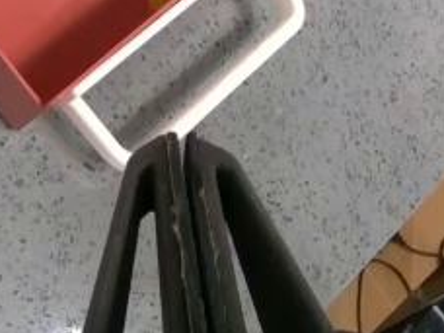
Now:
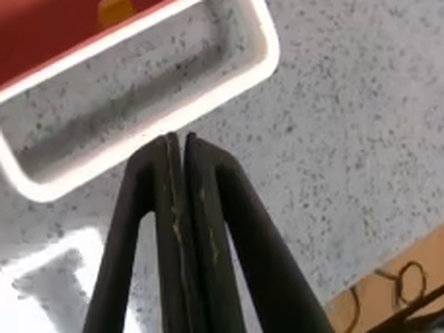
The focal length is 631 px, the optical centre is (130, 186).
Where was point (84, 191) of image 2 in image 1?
hidden
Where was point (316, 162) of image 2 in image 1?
[356, 103]
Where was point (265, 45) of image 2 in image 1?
[291, 3]
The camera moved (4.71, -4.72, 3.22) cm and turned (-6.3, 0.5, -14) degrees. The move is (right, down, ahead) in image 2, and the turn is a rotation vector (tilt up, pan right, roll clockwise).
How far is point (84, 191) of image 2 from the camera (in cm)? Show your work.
In image 1: hidden, so can't triangulate
Estimated depth ~ 31.7 cm
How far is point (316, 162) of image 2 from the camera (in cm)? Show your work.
In image 1: (356, 103)
Lens distortion: small
Without the rotation = (356, 103) rotated by (6.3, -0.5, 14) degrees = (375, 90)
Disparity in y = 90 - 162 = -72 px
Pixels from centre = 90 - 186 = -96 px
Depth = (focal length * move down - pixels from centre * move ahead) / disparity = (631 * (-4.72) - (-96) * 3.22) / (-72) = (-2978.32 - (-309.12)) / (-72) = -2669.2 / (-72) = 37.1 cm
